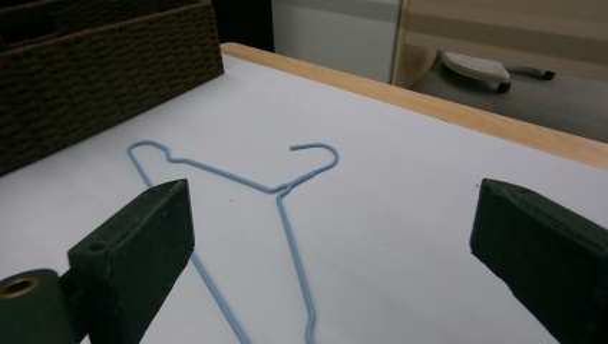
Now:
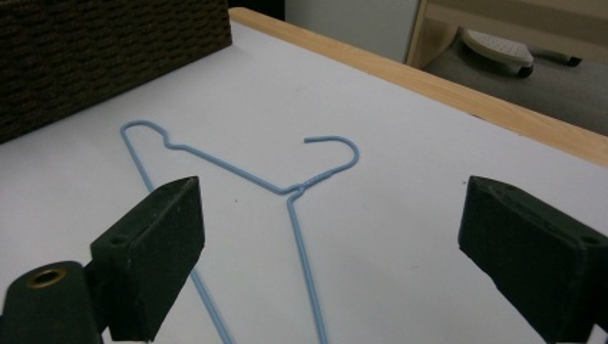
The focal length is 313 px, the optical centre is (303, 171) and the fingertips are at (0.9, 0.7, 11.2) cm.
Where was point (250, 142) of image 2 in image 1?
[242, 152]
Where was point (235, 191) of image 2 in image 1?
[230, 193]
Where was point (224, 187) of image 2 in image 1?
[220, 190]
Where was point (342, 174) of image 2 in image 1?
[324, 173]
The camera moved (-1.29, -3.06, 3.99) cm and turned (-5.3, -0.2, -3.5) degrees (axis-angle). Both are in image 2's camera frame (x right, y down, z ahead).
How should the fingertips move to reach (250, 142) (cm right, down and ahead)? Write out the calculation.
Match in image 1: (242, 152)
Lens distortion: small
Corrected for the turn = (242, 152) rotated by (5.3, 0.2, 3.5) degrees = (245, 119)
Disparity in y = 119 − 142 = -23 px
Pixels from centre = 119 − 171 = -52 px
Depth = (focal length × move down − pixels from centre × move ahead) ÷ disparity = (313 × (-3.06) − (-52) × 3.99) ÷ (-23) = (-957.78 − (-207.48)) ÷ (-23) = -750.3 ÷ (-23) = 32.6 cm
Right of the camera = (x − centre x) × depth ÷ focal length = (250 − 303) × 32.6 ÷ 313 = -5.5 cm
Down from the camera = (y − centre y) × depth ÷ focal length = (142 − 171) × 32.6 ÷ 313 = -3.0 cm
From the fingertips = (right, down, depth) − fingertips = (-5.5, -3.0, 32.6) − (0.9, 0.7, 11.2) = (-6.4, -3.7, 21.4) cm
Between the fingers? no
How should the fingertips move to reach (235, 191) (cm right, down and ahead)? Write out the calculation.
Match in image 1: (230, 193)
Lens distortion: small
Corrected for the turn = (230, 193) rotated by (5.3, 0.2, 3.5) degrees = (231, 160)
Disparity in y = 160 − 191 = -31 px
Pixels from centre = 160 − 171 = -11 px
Depth = (focal length × move down − pixels from centre × move ahead) ÷ disparity = (313 × (-3.06) − (-11) × 3.99) ÷ (-31) = (-957.78 − (-43.89)) ÷ (-31) = -913.89 ÷ (-31) = 29.5 cm
Right of the camera = (x − centre x) × depth ÷ focal length = (235 − 303) × 29.5 ÷ 313 = -6.4 cm
Down from the camera = (y − centre y) × depth ÷ focal length = (191 − 171) × 29.5 ÷ 313 = 1.9 cm
From the fingertips = (right, down, depth) − fingertips = (-6.4, 1.9, 29.5) − (0.9, 0.7, 11.2) = (-7.3, 1.2, 18.3) cm
Between the fingers? no
